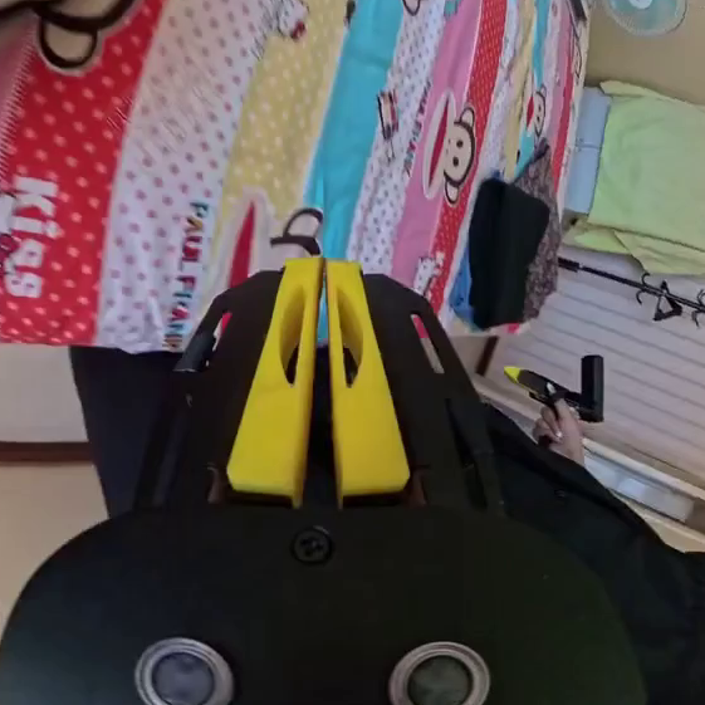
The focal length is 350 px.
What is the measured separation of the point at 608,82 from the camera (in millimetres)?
1565

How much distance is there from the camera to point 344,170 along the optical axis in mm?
488

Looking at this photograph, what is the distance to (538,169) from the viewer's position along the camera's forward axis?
0.968 metres

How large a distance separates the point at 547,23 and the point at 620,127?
4.905 ft

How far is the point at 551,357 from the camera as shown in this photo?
2.838 m

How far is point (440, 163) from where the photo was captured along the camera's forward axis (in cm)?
64.1

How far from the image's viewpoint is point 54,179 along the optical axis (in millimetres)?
239

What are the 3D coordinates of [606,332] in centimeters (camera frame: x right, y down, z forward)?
(201.7, -6.0, 244.5)

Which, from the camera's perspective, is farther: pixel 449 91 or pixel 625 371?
pixel 625 371

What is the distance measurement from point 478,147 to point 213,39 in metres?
0.653

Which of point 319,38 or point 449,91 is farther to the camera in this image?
point 449,91

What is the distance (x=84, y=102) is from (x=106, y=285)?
19.6cm

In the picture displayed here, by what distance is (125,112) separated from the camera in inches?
9.95

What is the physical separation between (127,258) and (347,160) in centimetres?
34.6

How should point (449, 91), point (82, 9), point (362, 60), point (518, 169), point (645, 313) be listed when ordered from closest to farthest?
point (82, 9)
point (362, 60)
point (449, 91)
point (518, 169)
point (645, 313)

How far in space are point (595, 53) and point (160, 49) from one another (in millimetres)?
2597

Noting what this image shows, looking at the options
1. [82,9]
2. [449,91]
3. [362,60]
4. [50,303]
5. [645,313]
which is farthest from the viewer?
[645,313]

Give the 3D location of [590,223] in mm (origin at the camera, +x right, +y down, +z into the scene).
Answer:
(1636, -786, 2000)

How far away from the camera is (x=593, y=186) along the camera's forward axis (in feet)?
6.159

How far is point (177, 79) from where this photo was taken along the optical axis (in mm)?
270

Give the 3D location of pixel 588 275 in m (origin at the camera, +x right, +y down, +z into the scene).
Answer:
(1.879, -0.510, 2.425)

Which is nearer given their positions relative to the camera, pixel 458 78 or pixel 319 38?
pixel 319 38

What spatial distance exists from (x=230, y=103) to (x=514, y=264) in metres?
0.823
